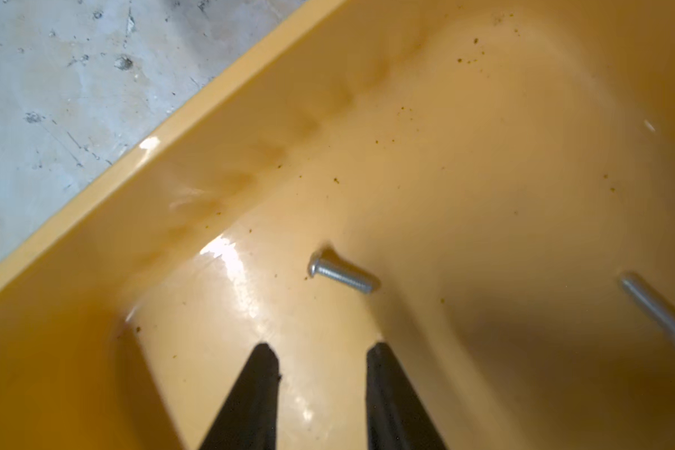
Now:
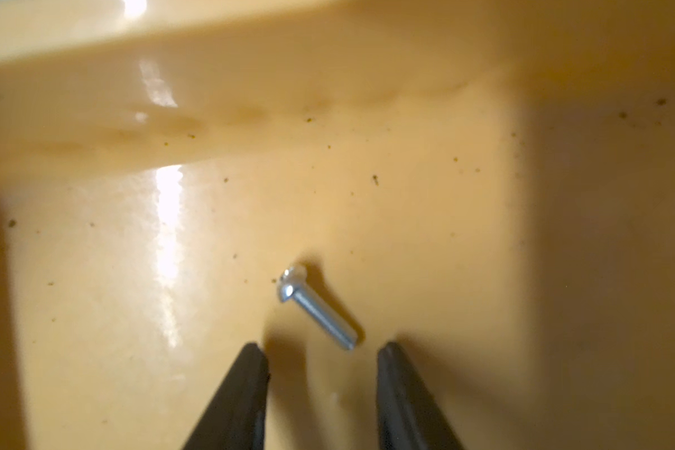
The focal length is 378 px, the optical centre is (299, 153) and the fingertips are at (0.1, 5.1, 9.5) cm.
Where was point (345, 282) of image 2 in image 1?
[349, 251]
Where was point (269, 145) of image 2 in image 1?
[265, 195]
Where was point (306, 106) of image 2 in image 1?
[270, 158]
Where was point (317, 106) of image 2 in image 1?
[277, 154]
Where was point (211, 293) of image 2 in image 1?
[271, 308]
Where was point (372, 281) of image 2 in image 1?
[364, 244]
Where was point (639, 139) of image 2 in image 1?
[477, 68]
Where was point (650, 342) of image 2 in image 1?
[562, 183]
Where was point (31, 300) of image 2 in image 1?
[167, 374]
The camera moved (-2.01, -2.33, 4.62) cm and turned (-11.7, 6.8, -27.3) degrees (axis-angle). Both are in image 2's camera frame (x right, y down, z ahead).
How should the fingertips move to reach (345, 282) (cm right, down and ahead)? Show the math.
Same point in image 1: (349, 251)
Lens distortion: small
Corrected for the turn = (349, 251) rotated by (11.7, -6.8, 27.3) degrees = (274, 175)
Disparity in y = 175 - 282 = -107 px
Pixels from centre = 175 - 153 = 22 px
Depth = (focal length * move down - pixels from centre * move ahead) / disparity = (378 * (-2.33) - 22 * 4.62) / (-107) = (-880.74 - 101.64) / (-107) = -982.38 / (-107) = 9.2 cm
Right of the camera ~ 1.1 cm
Down from the camera ~ 2.9 cm
Offset = (right, down, depth) - fingertips = (1.1, 2.9, 9.2) - (0.1, 5.1, 9.5) = (1.0, -2.2, -0.3) cm
Between the fingers? no
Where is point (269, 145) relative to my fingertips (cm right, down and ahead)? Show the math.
Same point in image 1: (265, 195)
Lens distortion: small
Corrected for the turn = (265, 195) rotated by (11.7, -6.8, 27.3) degrees = (223, 89)
Disparity in y = 89 - 145 = -56 px
Pixels from centre = 89 - 153 = -64 px
Depth = (focal length * move down - pixels from centre * move ahead) / disparity = (378 * (-2.33) - (-64) * 4.62) / (-56) = (-880.74 - (-295.68)) / (-56) = -585.06 / (-56) = 10.4 cm
Right of the camera = (x - centre x) * depth / focal length = (269 - 299) * 10.4 / 378 = -0.8 cm
Down from the camera = (y - centre y) * depth / focal length = (145 - 153) * 10.4 / 378 = -0.2 cm
Offset = (right, down, depth) - fingertips = (-0.8, -0.2, 10.4) - (0.1, 5.1, 9.5) = (-0.9, -5.3, 0.9) cm
Between the fingers? no
